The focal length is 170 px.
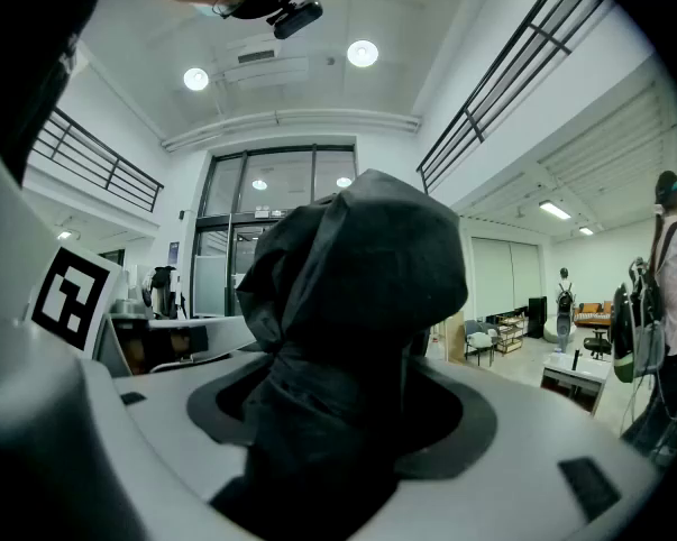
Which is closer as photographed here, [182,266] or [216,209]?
[182,266]

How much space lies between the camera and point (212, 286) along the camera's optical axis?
118.45 inches

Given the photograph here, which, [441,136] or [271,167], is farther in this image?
[271,167]

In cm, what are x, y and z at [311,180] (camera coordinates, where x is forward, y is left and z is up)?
(329.2, 56.5, 189.4)

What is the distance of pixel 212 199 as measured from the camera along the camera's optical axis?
322.5cm

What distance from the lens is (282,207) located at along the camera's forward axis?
321.6 cm

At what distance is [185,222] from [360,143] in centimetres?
402.4

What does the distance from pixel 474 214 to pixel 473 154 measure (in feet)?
5.524

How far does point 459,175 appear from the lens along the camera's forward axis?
183.9cm

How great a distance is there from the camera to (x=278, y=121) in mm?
2824

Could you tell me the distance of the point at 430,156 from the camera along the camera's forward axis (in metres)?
2.605

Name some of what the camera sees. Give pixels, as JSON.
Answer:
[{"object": "umbrella", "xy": [351, 315]}]

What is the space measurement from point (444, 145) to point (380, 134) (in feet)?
5.168

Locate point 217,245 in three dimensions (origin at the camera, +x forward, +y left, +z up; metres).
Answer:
(3.123, 2.554, 0.538)

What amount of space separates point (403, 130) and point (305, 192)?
8.657ft

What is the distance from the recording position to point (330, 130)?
120.21 inches

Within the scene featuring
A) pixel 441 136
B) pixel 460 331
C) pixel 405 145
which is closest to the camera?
pixel 441 136

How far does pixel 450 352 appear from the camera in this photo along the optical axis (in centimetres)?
261.3
